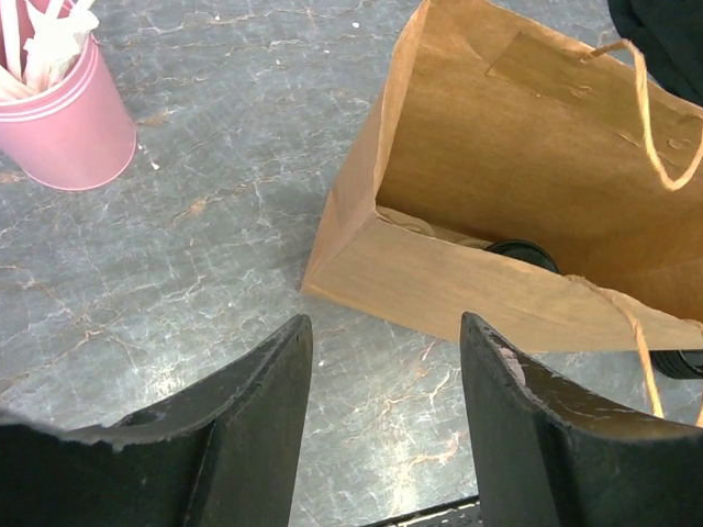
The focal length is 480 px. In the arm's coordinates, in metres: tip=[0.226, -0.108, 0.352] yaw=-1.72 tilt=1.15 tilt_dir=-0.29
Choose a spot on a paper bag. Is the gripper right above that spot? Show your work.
Paper bag: pixel (498, 150)
Spot straight below the gripper: (291, 366)
Offset right in the picture ≈ 0.131 m
Offset up in the picture ≈ 0.151 m
Picture right, in the arm's axes = (cos(yaw), sin(yaw)) = (cos(-1.72), sin(-1.72)) = (-0.149, -0.989)
Picture up, in the arm's axes = (-sin(yaw), cos(yaw)) = (0.989, -0.149)
Move = offset right × picture right + offset up × picture up = 0.131 × (-0.149, -0.989) + 0.151 × (0.989, -0.149) = (0.130, -0.152) m
Target = tip + move = (0.226, -0.108) + (0.130, -0.152) = (0.356, -0.260) m
Distance to move = √(0.130² + (-0.152)²) = 0.200 m
Lined up (within 0.02 m)? 0.200 ≥ 0.02, so no
